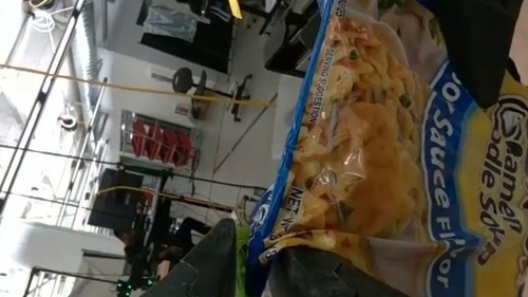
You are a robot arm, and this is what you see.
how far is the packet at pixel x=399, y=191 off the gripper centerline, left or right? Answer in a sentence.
The left-right offset of the packet at pixel x=399, y=191 with respect to the end effector is 0.040 metres to the right.
